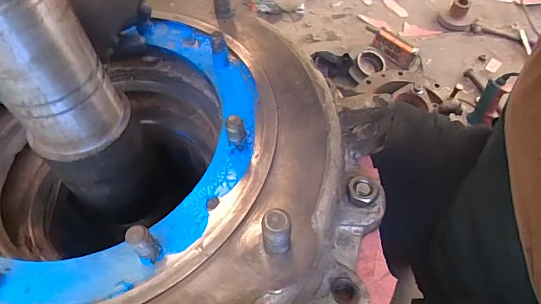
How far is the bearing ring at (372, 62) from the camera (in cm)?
122.6
